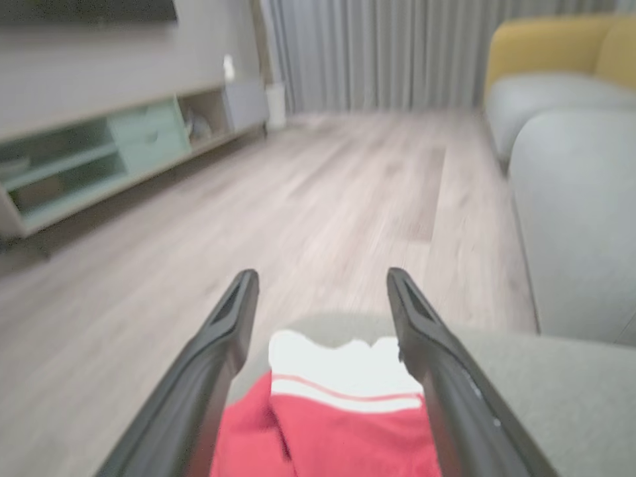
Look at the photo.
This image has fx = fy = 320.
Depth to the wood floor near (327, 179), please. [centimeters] 180.5 cm
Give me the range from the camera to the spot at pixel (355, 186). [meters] 1.675 m
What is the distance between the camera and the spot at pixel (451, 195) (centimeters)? 146.1 cm
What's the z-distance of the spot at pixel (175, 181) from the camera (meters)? 2.074 m
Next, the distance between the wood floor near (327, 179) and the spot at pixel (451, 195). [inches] 26.0 in
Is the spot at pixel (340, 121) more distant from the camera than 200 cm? Yes
